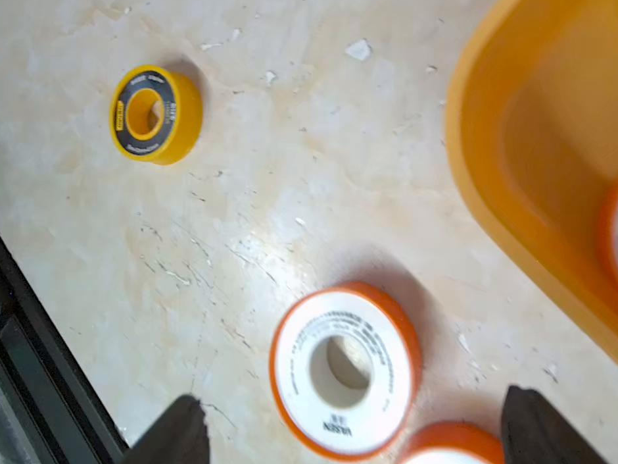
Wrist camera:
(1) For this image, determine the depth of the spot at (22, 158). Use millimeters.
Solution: 340 millimeters
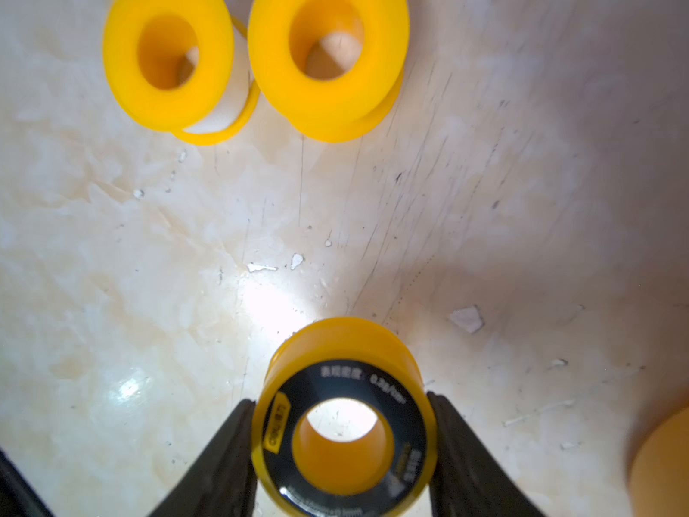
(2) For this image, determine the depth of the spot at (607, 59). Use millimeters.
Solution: 109 millimeters
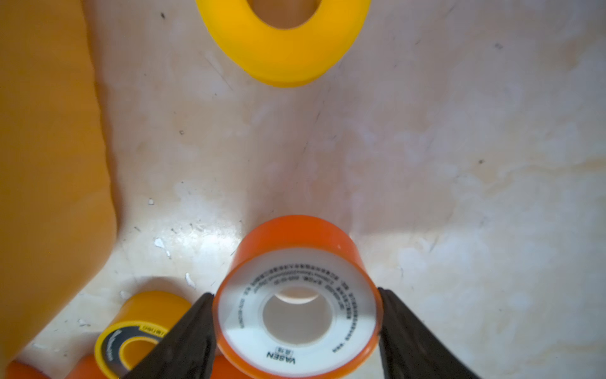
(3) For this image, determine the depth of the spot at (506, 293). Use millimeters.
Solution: 140 millimeters
